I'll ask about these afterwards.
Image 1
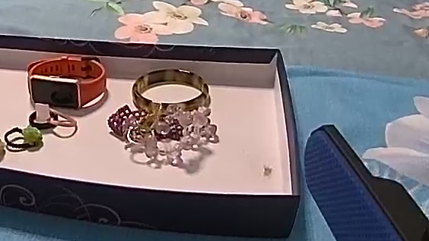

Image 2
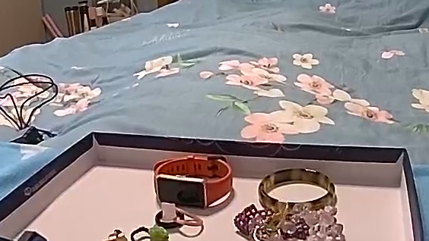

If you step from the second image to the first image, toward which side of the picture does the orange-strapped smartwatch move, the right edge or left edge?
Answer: left edge
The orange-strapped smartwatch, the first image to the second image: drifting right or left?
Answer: right
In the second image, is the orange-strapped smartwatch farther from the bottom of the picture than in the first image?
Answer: no
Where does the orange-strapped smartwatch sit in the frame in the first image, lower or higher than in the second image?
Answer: higher
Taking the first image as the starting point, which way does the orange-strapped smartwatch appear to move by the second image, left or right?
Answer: right
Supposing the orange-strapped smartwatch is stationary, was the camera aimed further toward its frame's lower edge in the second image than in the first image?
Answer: no
